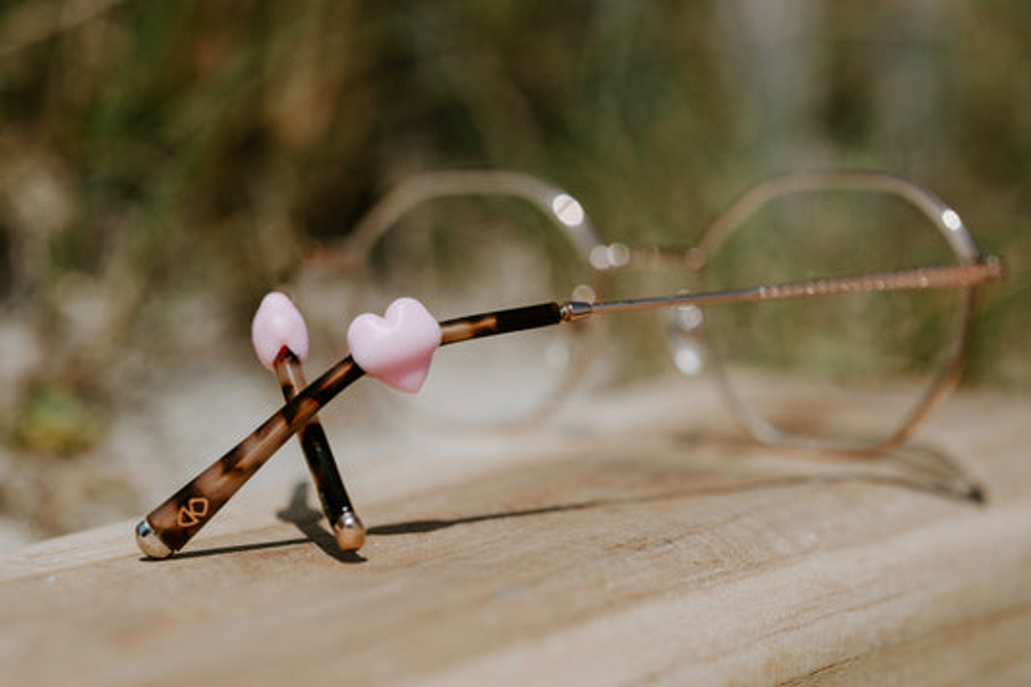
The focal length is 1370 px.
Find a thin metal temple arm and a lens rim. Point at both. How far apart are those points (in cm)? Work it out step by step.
Thin metal temple arm: at (811, 289), depth ~ 19.2 cm
Lens rim: at (952, 345), depth ~ 21.4 cm
Difference across the image ~ 2.8 cm
Depth difference = 21.4 - 19.2 = 2.2 cm
Total distance = sqrt(difference across the image**2 + depth difference**2) = sqrt(2.8**2 + 2.2**2) = 3.6 cm
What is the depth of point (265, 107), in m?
0.28
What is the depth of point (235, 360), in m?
0.27
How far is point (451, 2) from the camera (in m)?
0.32
